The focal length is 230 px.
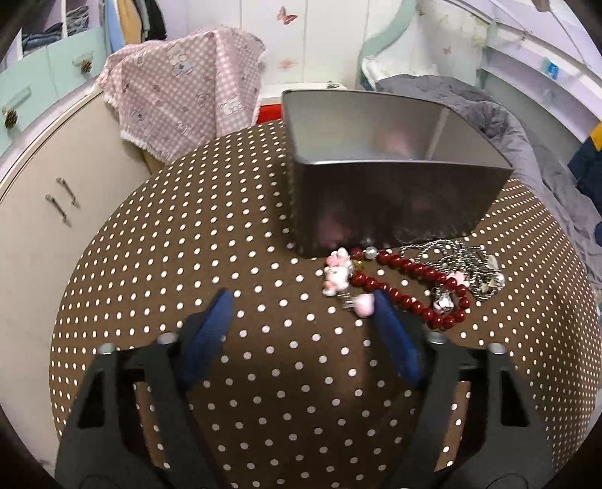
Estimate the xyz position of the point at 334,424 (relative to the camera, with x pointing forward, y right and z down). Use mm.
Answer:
(80, 15, 90)

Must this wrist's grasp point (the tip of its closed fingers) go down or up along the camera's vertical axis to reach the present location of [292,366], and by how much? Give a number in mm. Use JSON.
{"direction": "down", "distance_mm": 30}

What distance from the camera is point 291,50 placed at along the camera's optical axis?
1.13m

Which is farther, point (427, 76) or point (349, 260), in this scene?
point (427, 76)

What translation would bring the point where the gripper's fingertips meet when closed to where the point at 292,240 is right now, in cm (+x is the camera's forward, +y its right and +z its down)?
(1.5, -0.6, -3.0)

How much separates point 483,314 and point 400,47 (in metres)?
1.75

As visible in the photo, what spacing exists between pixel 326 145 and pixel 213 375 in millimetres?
177

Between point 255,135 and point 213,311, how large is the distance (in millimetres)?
196

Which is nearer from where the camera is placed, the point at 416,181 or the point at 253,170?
the point at 416,181

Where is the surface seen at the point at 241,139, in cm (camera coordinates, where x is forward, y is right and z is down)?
(22.4, -6.4, -9.8)

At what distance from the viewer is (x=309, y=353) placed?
10.3cm

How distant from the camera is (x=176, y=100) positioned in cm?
65.4

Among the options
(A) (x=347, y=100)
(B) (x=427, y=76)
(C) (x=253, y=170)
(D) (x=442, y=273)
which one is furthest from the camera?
(B) (x=427, y=76)

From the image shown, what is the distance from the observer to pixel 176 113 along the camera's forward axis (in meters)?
0.69

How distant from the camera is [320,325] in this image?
11.3 cm

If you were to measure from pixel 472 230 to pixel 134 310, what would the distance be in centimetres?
24.2

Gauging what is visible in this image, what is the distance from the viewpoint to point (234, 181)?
0.588ft

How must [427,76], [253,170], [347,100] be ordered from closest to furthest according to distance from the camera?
[347,100]
[253,170]
[427,76]

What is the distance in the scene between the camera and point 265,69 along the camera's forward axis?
1207mm

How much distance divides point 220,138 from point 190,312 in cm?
18.5

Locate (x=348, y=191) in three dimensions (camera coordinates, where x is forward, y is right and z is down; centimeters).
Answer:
(10.0, 2.0, -1.8)

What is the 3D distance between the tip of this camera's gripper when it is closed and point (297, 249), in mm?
25

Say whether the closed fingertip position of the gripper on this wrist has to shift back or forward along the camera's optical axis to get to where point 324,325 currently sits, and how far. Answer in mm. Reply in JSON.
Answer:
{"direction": "back", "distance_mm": 18}

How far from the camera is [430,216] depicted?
0.12 metres

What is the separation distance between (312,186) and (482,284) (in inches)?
5.20

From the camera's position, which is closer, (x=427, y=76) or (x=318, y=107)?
(x=318, y=107)

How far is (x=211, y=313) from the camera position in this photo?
3.30 inches
